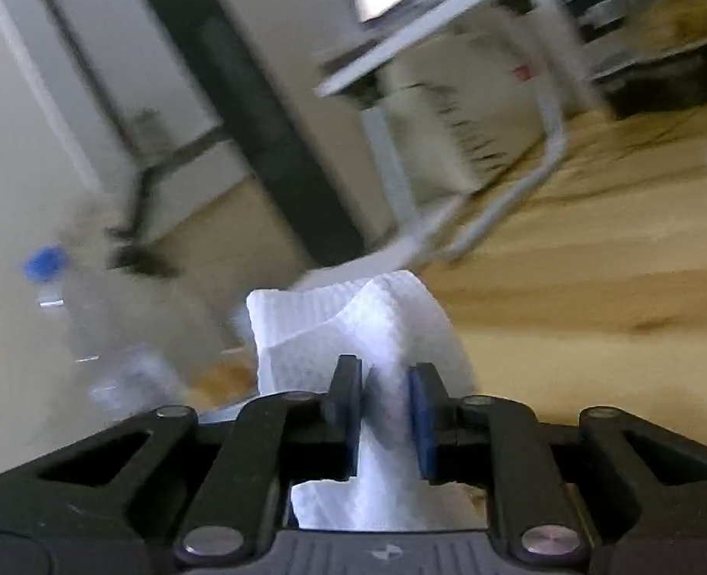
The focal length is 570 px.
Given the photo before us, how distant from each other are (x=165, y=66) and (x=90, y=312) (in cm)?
45.5

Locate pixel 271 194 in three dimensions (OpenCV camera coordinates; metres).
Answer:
(-0.097, -0.107, 0.661)

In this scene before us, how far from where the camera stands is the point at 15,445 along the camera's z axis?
2.110 ft

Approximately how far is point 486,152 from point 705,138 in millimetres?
298

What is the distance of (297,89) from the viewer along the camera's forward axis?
585 millimetres

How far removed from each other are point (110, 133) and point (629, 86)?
2.160ft

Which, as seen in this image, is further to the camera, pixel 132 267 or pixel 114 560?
pixel 132 267

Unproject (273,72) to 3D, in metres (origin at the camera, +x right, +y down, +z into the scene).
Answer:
(-0.086, -0.223, 0.567)

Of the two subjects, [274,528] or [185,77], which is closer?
[274,528]

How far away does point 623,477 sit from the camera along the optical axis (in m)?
0.067

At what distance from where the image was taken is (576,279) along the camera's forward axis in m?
0.381

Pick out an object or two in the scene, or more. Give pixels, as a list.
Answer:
- white paper towel [356, 334]

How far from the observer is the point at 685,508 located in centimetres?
5.9

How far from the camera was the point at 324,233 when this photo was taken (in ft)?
2.135

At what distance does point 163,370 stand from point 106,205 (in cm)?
34.4

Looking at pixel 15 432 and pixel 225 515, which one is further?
pixel 15 432

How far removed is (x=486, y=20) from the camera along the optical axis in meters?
0.759

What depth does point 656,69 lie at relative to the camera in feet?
1.740
